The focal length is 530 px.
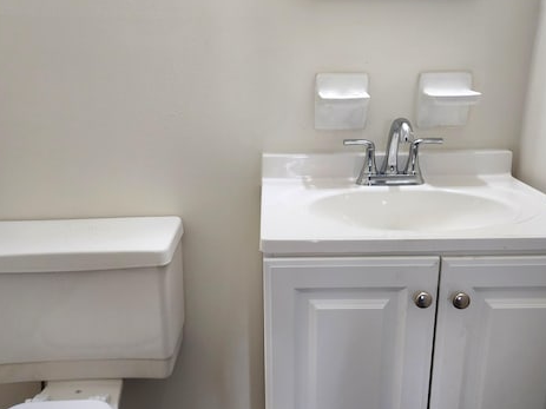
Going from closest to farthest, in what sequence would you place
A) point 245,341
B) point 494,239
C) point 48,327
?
point 494,239 < point 48,327 < point 245,341

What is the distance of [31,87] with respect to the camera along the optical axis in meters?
1.31

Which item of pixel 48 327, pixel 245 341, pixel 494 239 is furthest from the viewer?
pixel 245 341

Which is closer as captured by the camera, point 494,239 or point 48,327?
point 494,239

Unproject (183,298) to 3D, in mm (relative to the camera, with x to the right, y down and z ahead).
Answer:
(-245, 258, 1435)

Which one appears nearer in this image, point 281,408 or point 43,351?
point 281,408

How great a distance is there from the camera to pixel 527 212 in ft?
3.59

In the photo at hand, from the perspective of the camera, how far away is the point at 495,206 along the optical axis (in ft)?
3.95

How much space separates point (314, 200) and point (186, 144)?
0.37 metres

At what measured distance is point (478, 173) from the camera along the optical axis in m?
1.38

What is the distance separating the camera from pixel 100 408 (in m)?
1.12

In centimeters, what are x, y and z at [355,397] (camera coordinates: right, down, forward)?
(17, 39, 105)

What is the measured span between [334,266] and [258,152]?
0.49 metres

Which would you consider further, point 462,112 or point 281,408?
point 462,112

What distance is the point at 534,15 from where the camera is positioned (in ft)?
4.25

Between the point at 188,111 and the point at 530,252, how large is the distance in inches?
33.1

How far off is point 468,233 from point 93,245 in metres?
0.81

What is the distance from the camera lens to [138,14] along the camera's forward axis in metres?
1.27

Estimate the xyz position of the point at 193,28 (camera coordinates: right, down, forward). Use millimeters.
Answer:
(-189, -421, 1277)

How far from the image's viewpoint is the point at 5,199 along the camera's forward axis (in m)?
1.39

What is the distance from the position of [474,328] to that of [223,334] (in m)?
0.73

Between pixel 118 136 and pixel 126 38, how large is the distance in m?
0.24

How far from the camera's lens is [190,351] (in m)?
1.50
